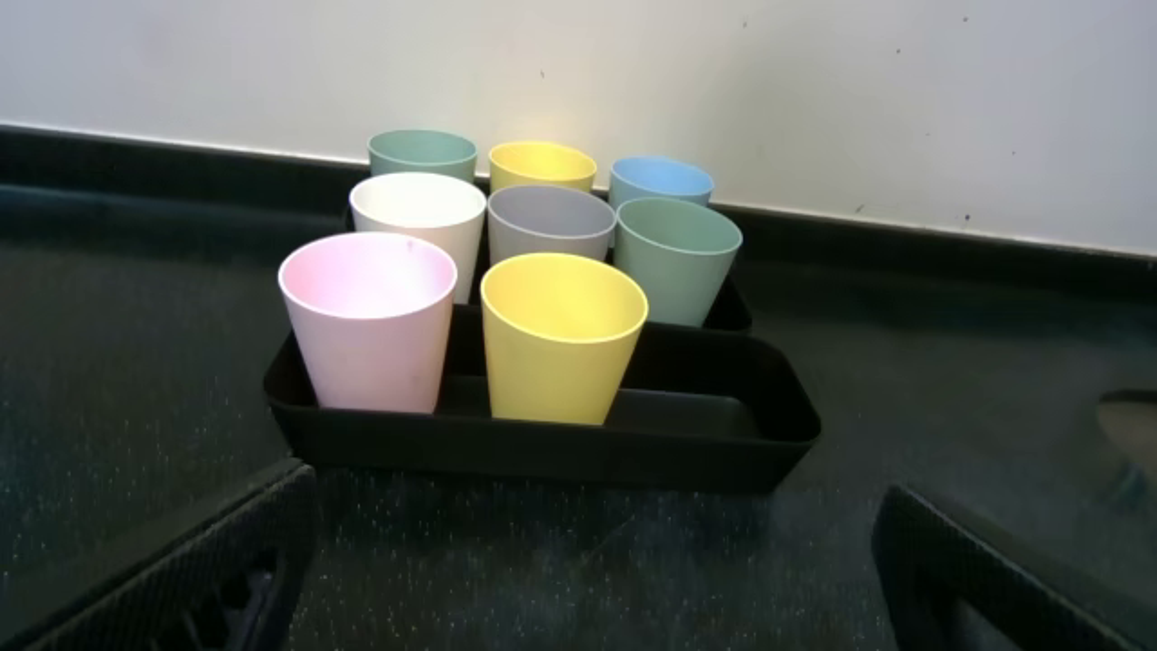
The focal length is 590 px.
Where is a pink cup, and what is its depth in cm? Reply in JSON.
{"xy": [367, 281], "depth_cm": 29.1}
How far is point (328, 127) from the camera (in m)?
0.507
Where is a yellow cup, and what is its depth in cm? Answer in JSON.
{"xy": [564, 304], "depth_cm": 30.7}
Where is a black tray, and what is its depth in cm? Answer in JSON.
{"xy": [689, 409], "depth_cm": 35.0}
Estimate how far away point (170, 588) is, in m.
0.065
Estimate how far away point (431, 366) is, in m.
0.277
